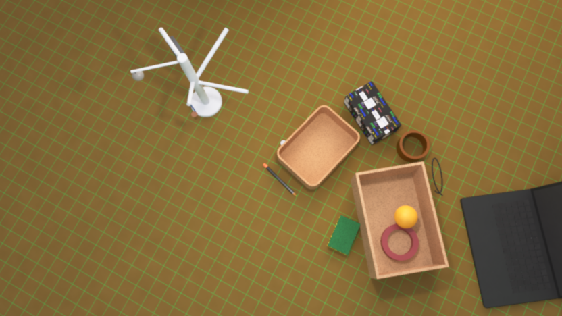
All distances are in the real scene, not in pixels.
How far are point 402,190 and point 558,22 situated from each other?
79.6 centimetres

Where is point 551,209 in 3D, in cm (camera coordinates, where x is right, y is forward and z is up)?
(79.1, 132.2, -15.1)

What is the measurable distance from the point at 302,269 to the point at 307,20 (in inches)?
32.58

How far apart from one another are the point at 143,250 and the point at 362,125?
0.78 meters

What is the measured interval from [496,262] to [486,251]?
0.04 metres

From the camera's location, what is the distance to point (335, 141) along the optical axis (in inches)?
57.09

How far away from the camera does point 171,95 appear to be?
4.941 ft

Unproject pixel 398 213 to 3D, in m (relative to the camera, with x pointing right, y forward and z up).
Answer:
(0.344, 1.321, -0.162)

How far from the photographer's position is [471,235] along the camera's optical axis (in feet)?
4.47

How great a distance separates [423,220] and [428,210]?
73 mm

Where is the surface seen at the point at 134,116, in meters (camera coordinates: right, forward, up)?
(-0.481, 1.493, 0.137)

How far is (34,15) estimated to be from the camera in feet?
5.21

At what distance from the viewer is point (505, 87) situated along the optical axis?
4.845 feet

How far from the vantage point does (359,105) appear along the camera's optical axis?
140.9cm

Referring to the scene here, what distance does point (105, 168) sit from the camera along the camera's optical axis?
4.778 ft

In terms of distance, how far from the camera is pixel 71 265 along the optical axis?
4.562 feet

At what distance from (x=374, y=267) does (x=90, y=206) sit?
0.89 meters

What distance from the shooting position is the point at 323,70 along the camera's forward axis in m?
1.51
